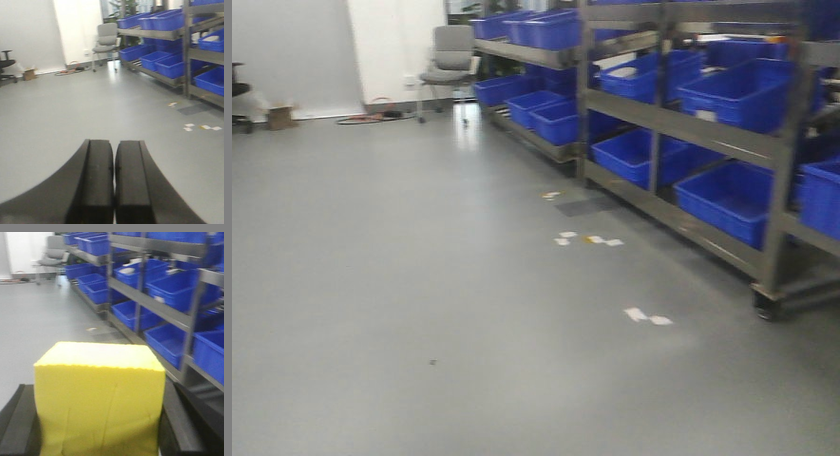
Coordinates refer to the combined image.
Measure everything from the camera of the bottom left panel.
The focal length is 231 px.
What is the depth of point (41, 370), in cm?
8.4
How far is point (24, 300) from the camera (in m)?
3.403
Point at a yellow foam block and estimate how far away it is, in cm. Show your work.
Location: (99, 400)
Edge pixels: (35, 398), (162, 398)
Apparent size = 162 - 35 = 127 px
Actual size ~ 4.9 cm
Depth = focal length * actual size / apparent size = 231 * 4.9 / 127 = 8.9 cm
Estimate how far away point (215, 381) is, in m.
1.280
